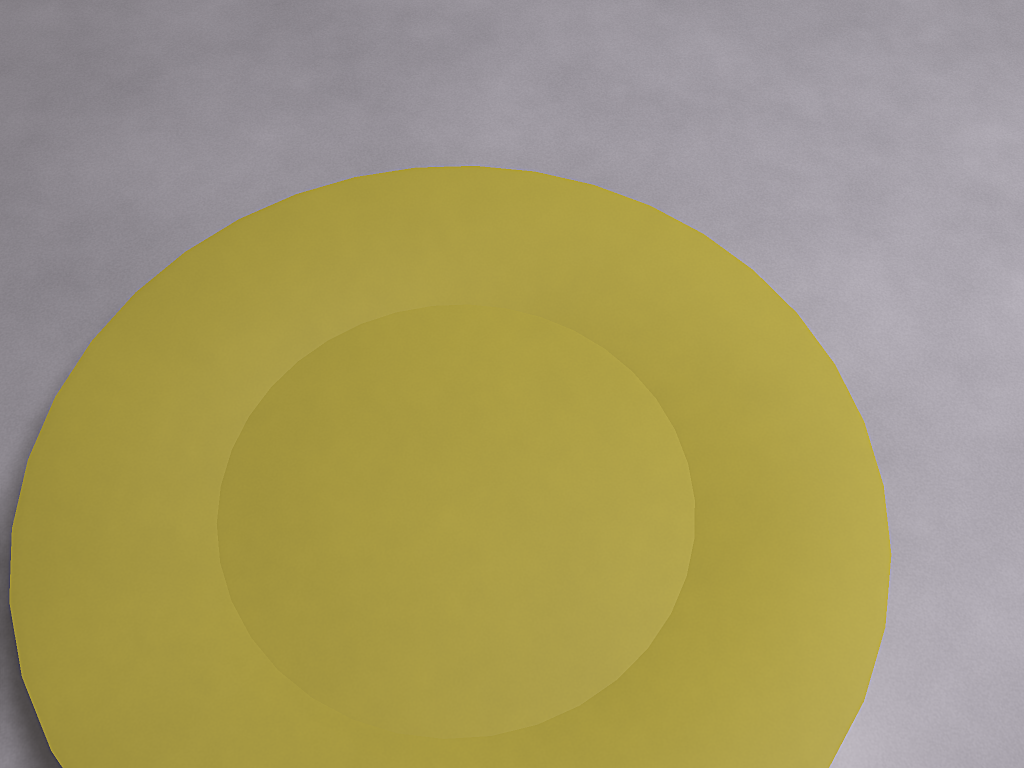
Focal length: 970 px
Prompt: Looking at this photo, is pixel x=986, y=467 farther from the camera than pixel x=542, y=102?
Response: no

Prompt: Looking at this photo, is pixel x=58, y=717 farther from the camera than pixel x=762, y=341?
Response: no

Prompt: Looking at this photo, is the plate near x=451, y=498 farther from the camera than pixel x=572, y=210?
Response: no

